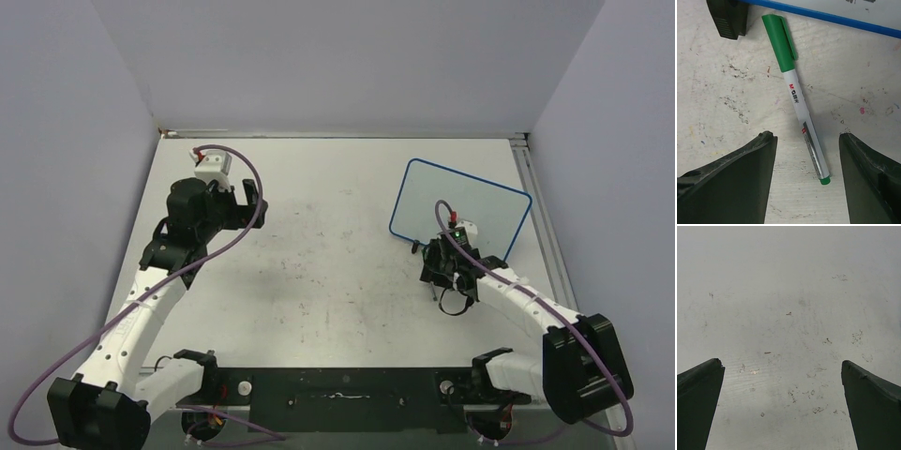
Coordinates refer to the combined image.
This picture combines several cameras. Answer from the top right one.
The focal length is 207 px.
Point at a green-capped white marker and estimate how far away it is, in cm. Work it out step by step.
Pixel: (798, 100)
Edges: (772, 14), (829, 181)
Size in pixels = sqrt((829 - 772)^2 + (181 - 14)^2) = 176 px
Actual size: about 14.2 cm
Depth = focal length * actual size / size in pixels = 207 * 14.2 / 176 = 16.7 cm
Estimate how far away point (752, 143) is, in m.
0.109
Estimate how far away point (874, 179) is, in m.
0.070
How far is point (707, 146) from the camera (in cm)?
19.5
